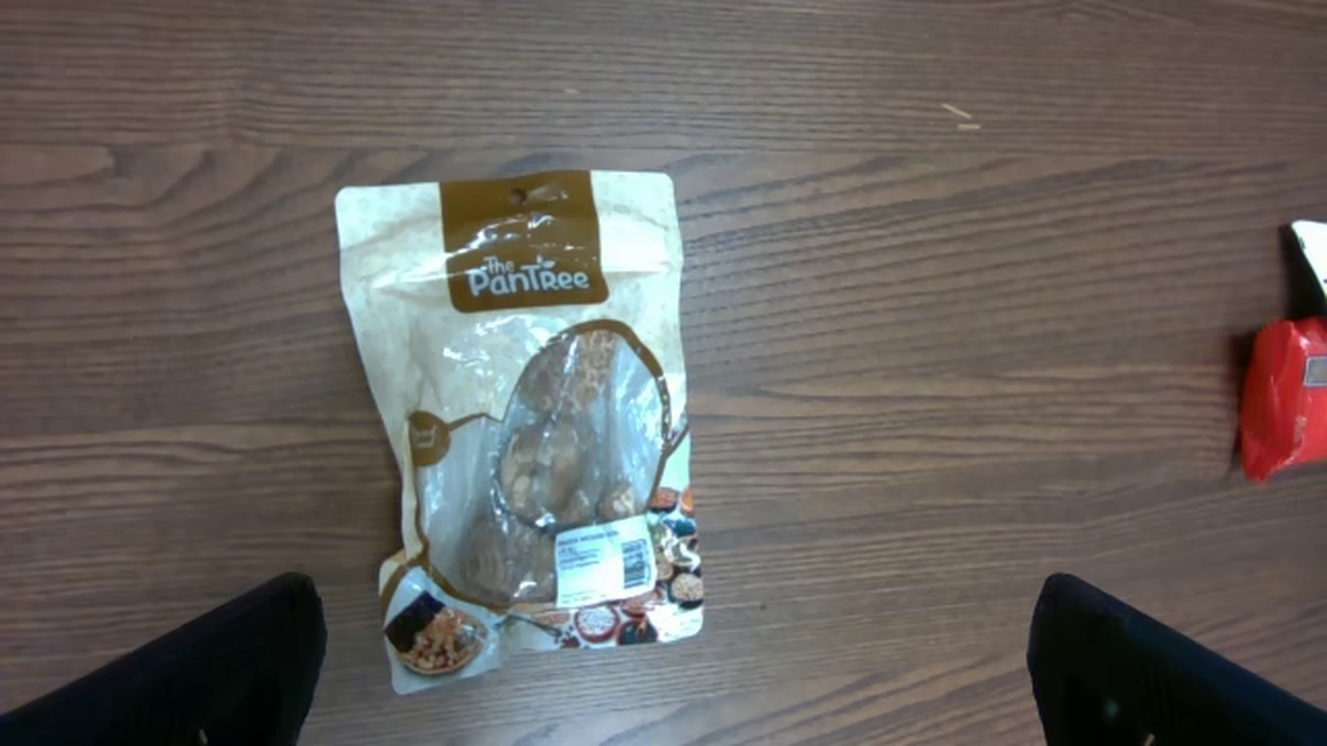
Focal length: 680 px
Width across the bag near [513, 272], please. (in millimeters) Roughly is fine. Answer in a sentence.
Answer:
The width of the bag near [513, 272] is 135 mm.
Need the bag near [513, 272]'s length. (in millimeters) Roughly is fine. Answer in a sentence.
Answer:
End to end, the bag near [513, 272] spans about 214 mm.
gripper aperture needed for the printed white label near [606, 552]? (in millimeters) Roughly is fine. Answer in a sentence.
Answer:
Side to side, the width of the printed white label near [606, 552] is about 46 mm.
